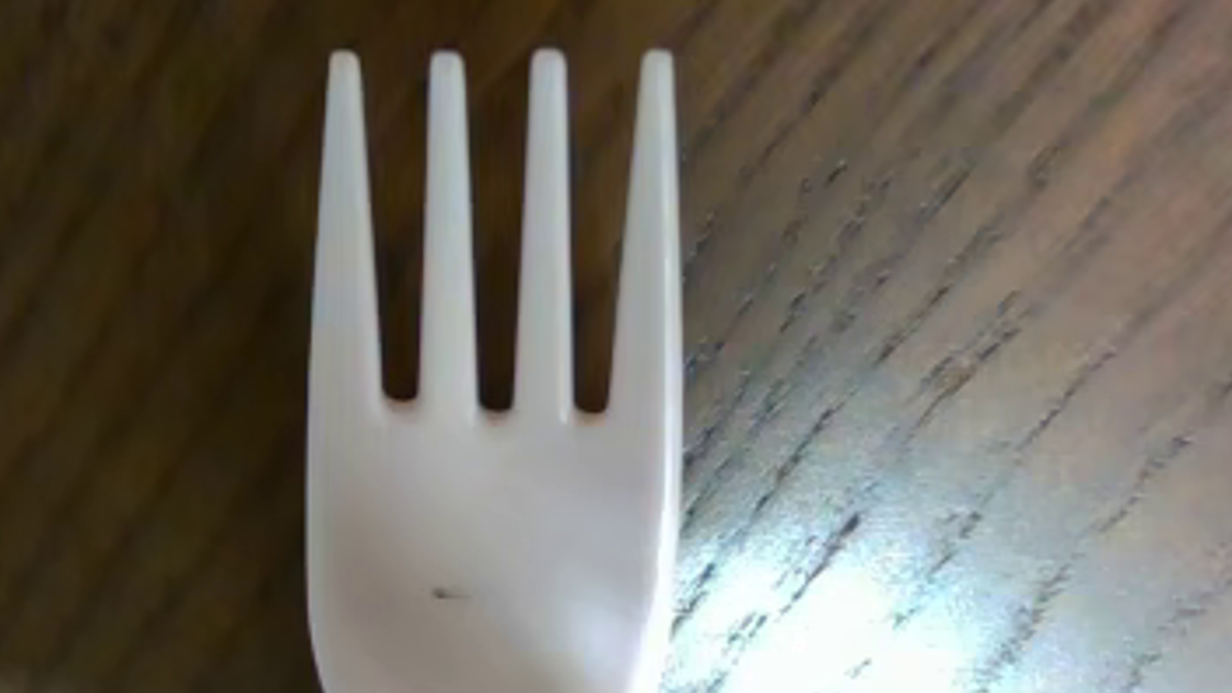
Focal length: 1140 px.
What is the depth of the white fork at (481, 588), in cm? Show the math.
Actual span ≈ 2.5 cm
Opposite edges: (309, 588), (666, 588)
Span in the image = 666 − 309 = 357 px
Distance from the camera = focal length × actual span / span in the image = 1140 × 2.5 / 357 = 8.0 cm
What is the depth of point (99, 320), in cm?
7.6
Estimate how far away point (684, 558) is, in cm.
8.4
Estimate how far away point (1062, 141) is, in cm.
7.1
